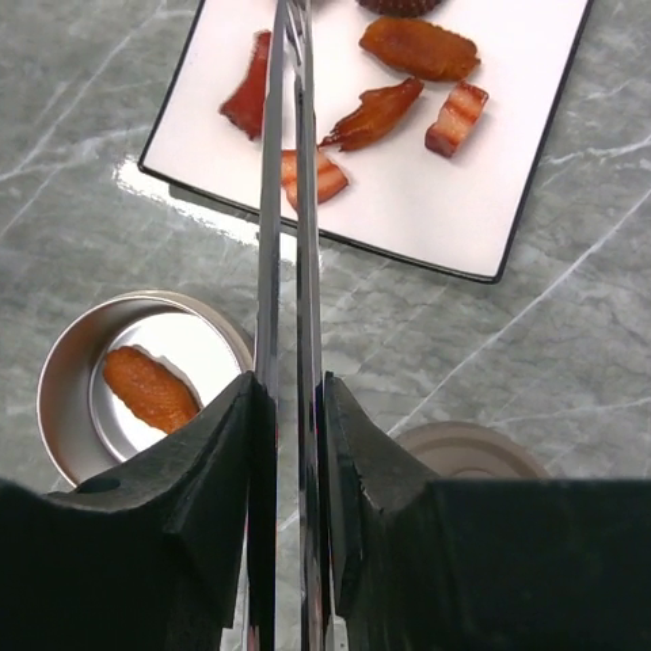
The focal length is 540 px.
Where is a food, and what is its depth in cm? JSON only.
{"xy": [383, 107], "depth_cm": 29.2}
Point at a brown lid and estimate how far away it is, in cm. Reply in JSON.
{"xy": [464, 450], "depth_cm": 29.3}
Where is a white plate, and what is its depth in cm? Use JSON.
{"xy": [419, 206], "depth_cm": 30.0}
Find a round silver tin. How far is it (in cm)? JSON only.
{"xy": [90, 433], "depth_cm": 30.6}
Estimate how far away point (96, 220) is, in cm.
33.0
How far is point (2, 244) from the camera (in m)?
0.34
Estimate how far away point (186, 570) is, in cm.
7.3
